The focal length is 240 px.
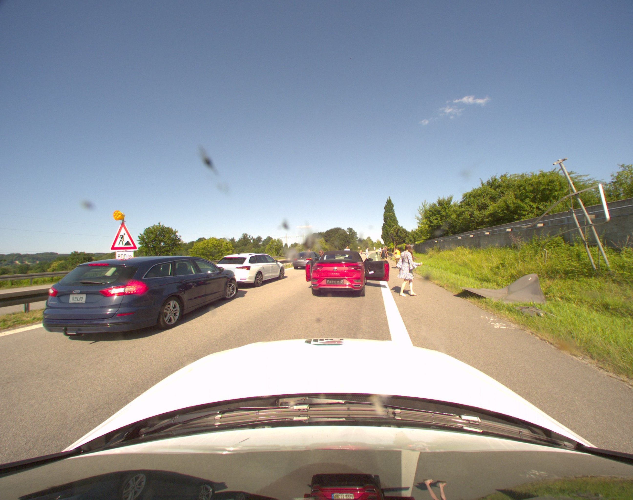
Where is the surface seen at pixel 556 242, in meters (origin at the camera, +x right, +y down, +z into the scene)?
(9.60, -0.26, 9.65)

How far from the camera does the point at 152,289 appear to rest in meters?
4.46

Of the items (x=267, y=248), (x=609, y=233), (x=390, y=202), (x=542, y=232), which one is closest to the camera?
(x=609, y=233)

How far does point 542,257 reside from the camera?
30.1 feet

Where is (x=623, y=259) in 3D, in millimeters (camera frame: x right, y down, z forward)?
(8145, 280, 6368)

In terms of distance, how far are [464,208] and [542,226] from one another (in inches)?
378

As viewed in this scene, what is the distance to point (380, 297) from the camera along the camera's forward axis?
295 inches

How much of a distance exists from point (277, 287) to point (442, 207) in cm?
2461

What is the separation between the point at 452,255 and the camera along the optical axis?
1966cm

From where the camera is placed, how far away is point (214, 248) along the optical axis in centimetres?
4781

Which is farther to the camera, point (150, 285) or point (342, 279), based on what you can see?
point (342, 279)

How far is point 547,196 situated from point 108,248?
2118cm

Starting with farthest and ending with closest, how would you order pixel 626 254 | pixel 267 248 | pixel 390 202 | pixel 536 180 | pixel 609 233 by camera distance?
pixel 267 248 > pixel 390 202 > pixel 536 180 > pixel 609 233 > pixel 626 254

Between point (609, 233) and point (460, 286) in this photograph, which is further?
point (609, 233)

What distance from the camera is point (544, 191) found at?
43.8ft

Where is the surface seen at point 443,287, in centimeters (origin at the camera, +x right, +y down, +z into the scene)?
(476, 150, 922)

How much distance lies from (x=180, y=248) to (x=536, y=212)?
42033 mm

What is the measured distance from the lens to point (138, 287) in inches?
166

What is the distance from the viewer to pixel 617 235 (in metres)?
7.74

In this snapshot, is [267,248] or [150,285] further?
[267,248]

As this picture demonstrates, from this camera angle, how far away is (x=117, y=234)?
857 cm

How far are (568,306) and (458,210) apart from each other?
16582 mm

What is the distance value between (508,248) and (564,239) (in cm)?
318
